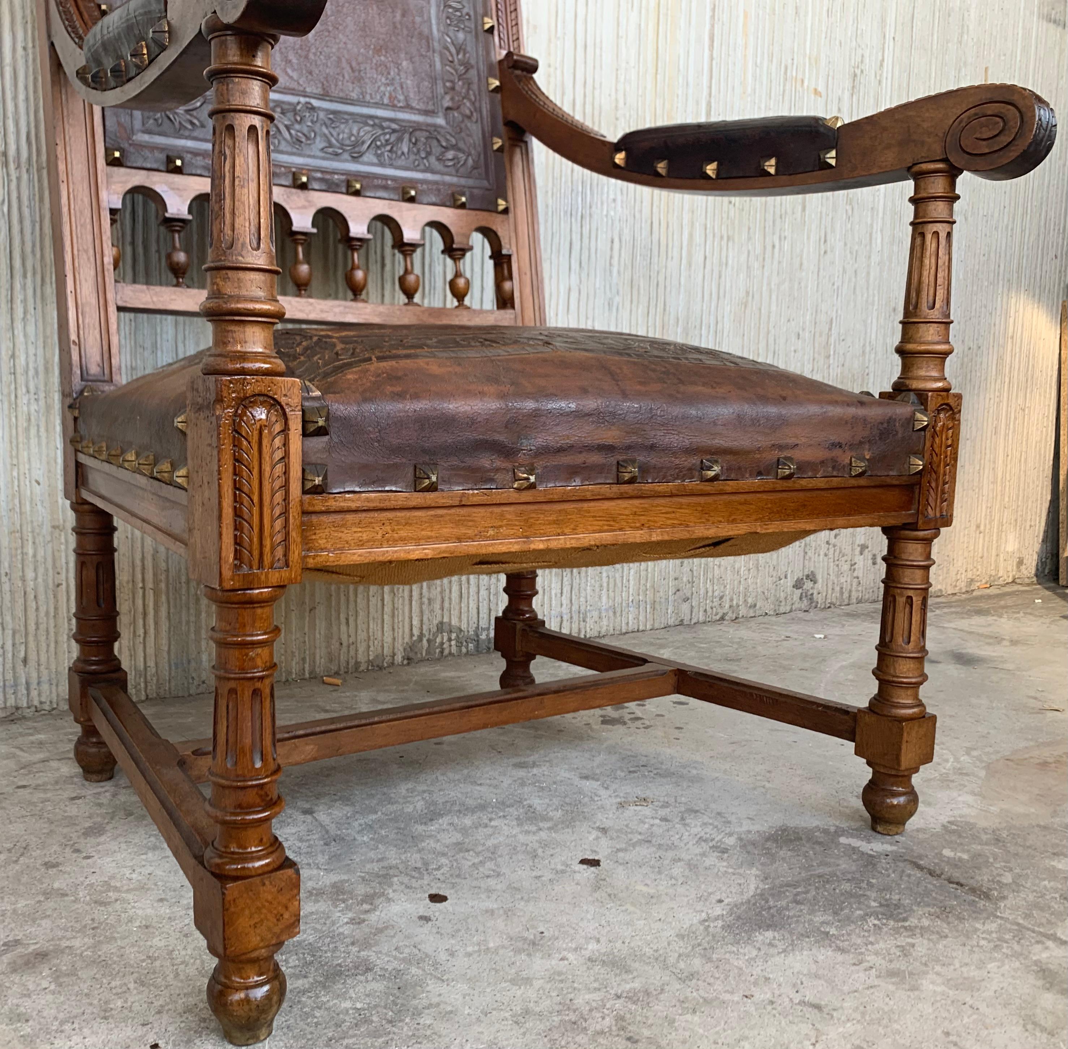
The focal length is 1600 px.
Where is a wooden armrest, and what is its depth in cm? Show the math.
Location: (799, 142)
Endpoints: (504, 116), (1051, 142)
Apparent size = sqrt((1051 - 504)^2 + (142 - 116)^2) = 548 px
Actual size: about 48.2 cm
Distance = focal length * actual size / apparent size = 1600 * 48.2 / 548 = 140.7 cm
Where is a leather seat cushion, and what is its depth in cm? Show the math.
Location: (534, 408)
Endpoints: (85, 402), (912, 421)
Apparent size = sqrt((912 - 85)^2 + (421 - 402)^2) = 827 px
Actual size: about 61.0 cm
Distance = focal length * actual size / apparent size = 1600 * 61.0 / 827 = 118.0 cm
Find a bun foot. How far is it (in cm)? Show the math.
Location: (247, 997)
Endpoints: (238, 1045), (258, 952)
Apparent size = sqrt((258 - 238)^2 + (1045 - 952)^2) = 95 px
Actual size: about 6.5 cm
Distance = focal length * actual size / apparent size = 1600 * 6.5 / 95 = 109.5 cm
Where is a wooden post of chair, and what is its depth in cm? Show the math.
Location: (247, 531)
Endpoints: (239, 30), (247, 1039)
Apparent size = sqrt((247 - 239)^2 + (1039 - 30)^2) = 1009 px
Actual size: about 65.7 cm
Distance = focal length * actual size / apparent size = 1600 * 65.7 / 1009 = 104.2 cm
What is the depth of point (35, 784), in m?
1.558
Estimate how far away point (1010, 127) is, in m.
1.296
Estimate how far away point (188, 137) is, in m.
1.526
